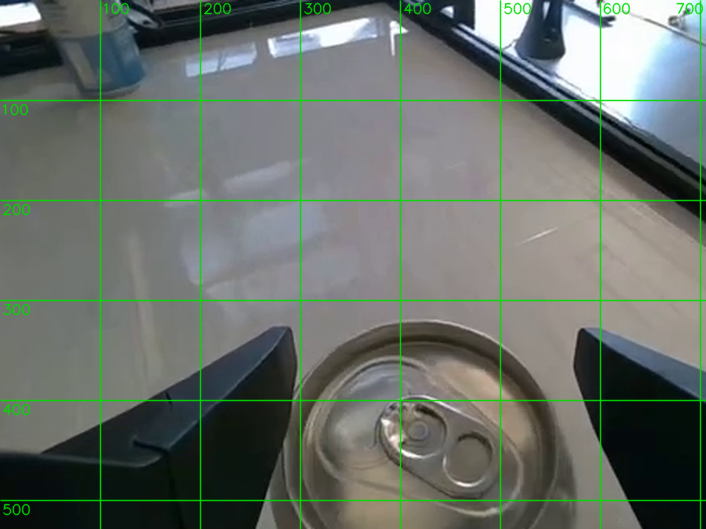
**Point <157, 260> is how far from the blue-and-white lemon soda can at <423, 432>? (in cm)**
about 18.8 centimetres

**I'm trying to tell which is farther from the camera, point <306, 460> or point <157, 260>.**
point <157, 260>

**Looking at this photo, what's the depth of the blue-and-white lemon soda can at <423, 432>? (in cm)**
about 21.9 centimetres

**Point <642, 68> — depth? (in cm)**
about 223.1 centimetres

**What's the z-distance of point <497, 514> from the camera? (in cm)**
about 19.3 centimetres

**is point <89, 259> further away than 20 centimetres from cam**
yes

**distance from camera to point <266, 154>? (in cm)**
about 37.9 centimetres

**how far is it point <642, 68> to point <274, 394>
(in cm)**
about 270.5 centimetres

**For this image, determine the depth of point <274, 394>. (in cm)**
about 9.5 centimetres

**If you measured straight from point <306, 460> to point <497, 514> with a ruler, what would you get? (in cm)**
about 8.1 centimetres

